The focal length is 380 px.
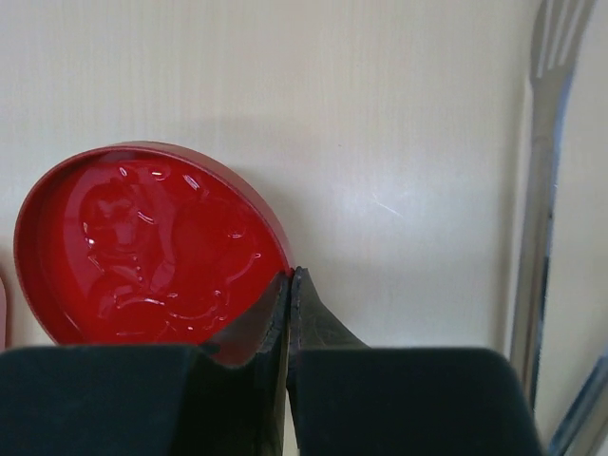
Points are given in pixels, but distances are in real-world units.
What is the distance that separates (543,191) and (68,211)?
21.9 centimetres

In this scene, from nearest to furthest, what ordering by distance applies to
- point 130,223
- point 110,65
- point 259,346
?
point 259,346 < point 130,223 < point 110,65

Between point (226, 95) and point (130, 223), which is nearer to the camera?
point (130, 223)

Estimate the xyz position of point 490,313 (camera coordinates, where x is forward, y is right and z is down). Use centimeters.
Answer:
(19.0, 9.4, 4.2)

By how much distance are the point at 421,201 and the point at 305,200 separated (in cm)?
5.8

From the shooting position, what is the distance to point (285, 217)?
0.188 m

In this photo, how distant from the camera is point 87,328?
163mm

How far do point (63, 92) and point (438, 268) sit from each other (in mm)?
208

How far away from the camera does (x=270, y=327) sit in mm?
89

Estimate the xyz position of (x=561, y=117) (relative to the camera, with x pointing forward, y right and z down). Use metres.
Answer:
(0.188, 0.129, -0.057)

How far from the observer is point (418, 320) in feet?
0.622

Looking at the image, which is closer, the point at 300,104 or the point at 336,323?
the point at 336,323

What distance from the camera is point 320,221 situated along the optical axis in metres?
0.188

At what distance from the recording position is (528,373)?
0.616 feet

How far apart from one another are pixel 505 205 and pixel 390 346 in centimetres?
9.2

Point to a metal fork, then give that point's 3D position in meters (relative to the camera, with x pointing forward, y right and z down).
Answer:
(543,190), at (0.188, 0.120, -0.020)

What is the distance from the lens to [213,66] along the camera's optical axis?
0.187 m

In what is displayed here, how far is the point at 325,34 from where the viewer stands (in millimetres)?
187
